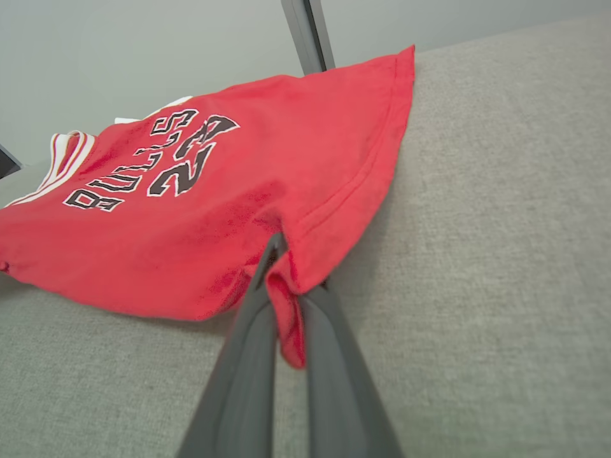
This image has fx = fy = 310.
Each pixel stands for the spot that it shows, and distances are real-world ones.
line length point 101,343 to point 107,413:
0.040 m
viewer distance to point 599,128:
0.167 m
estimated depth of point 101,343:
0.168 m
